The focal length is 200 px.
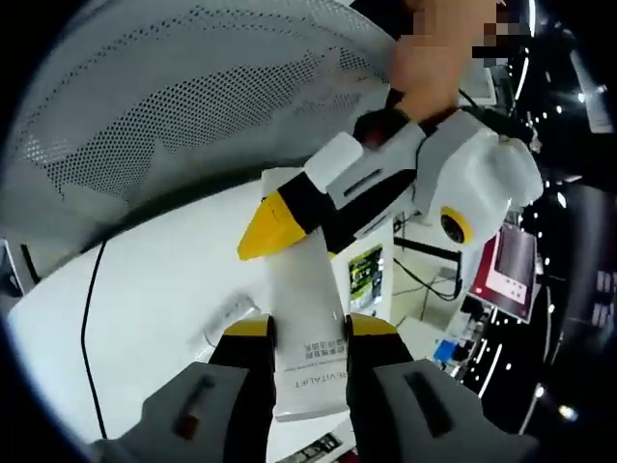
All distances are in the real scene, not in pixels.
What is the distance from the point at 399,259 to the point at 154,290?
2224 millimetres

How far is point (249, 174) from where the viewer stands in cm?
23.6

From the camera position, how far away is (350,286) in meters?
0.389

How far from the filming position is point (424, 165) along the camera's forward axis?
99mm

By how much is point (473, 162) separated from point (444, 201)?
0.098ft

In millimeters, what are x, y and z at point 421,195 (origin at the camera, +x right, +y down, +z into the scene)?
(76, -24, 122)

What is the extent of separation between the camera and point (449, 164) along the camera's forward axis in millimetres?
84

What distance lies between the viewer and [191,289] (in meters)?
0.210

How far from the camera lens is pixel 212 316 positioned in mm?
232

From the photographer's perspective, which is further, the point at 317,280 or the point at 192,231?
the point at 192,231

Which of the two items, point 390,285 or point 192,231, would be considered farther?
point 390,285

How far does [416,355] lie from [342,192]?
9.448 feet

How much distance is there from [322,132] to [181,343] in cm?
36.0

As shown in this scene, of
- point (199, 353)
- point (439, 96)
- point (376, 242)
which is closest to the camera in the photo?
point (439, 96)

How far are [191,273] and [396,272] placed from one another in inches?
87.63

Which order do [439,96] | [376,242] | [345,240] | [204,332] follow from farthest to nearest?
[376,242], [204,332], [345,240], [439,96]

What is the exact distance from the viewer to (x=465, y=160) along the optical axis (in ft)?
0.257

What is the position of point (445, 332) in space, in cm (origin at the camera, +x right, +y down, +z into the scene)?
(202.1, 150.5, 224.7)

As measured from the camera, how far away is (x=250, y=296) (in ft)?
0.858

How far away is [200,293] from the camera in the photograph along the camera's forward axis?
21.7 centimetres

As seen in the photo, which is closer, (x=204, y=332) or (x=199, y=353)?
(x=199, y=353)

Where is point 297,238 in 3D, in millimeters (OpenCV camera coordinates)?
(-7, 4, 126)

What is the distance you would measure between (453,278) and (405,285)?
1.868 m
